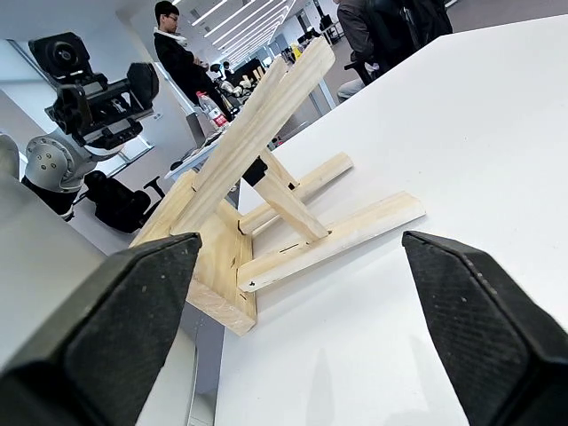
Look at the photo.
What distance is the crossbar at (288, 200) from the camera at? About 26.4 cm.
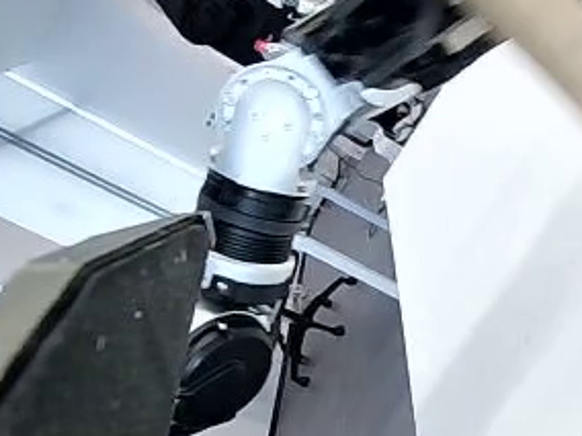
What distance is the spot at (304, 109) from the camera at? About 31.7 cm.
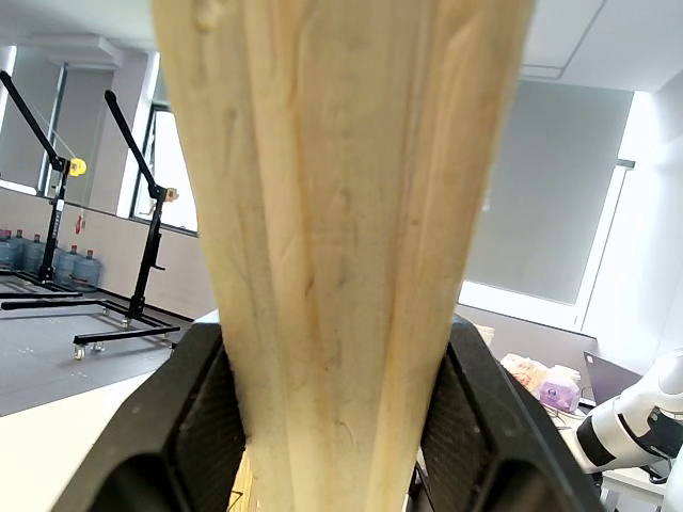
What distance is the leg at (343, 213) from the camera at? About 5.1 cm.
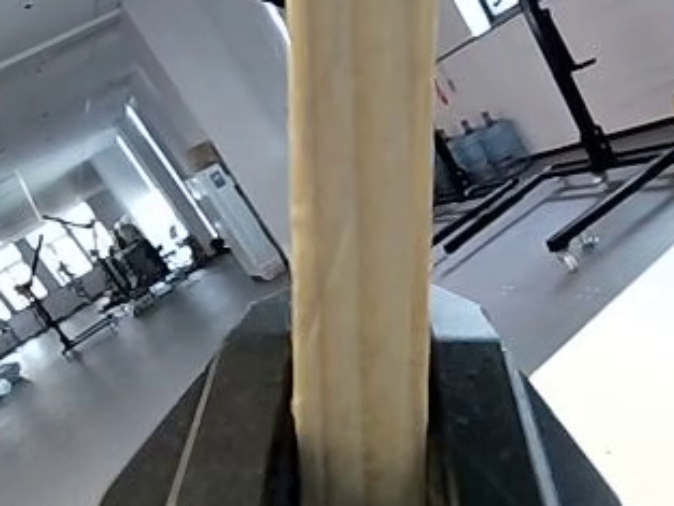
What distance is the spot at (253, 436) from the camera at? About 6.2 cm.
